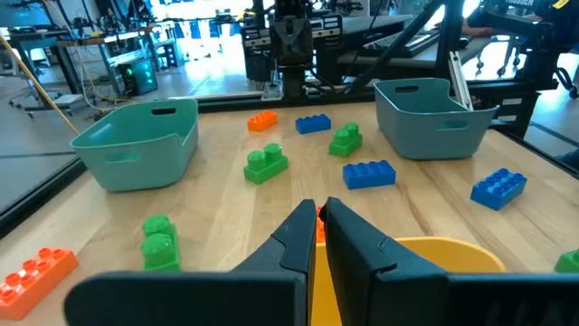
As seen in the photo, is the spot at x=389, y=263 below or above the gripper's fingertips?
below

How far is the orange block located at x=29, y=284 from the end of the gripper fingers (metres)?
0.297

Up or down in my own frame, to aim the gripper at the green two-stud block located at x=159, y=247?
down

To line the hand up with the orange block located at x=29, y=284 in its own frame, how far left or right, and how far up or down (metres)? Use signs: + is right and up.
(-0.243, -0.131)

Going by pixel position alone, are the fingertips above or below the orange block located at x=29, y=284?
above

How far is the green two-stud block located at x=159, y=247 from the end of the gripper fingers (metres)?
0.215

